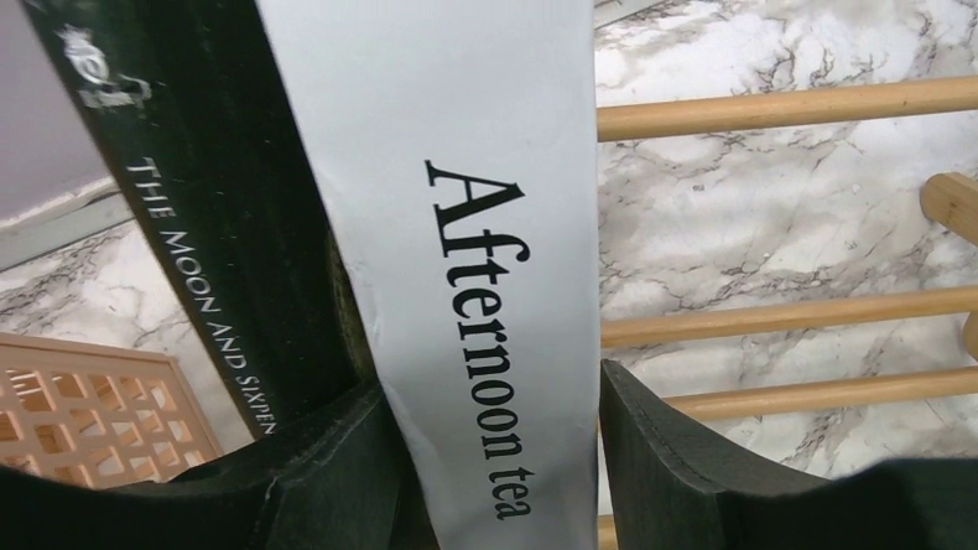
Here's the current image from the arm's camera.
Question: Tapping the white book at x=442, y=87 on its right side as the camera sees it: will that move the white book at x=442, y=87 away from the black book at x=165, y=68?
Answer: no

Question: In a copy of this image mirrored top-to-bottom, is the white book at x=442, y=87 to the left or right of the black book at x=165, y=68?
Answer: right

